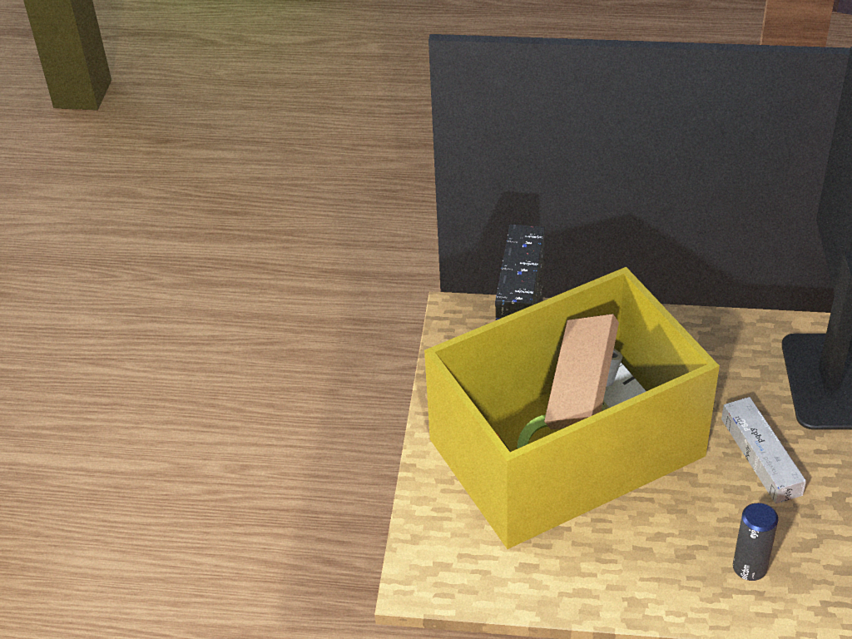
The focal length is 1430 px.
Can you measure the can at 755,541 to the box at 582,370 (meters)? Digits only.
0.37

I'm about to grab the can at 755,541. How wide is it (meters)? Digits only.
0.05

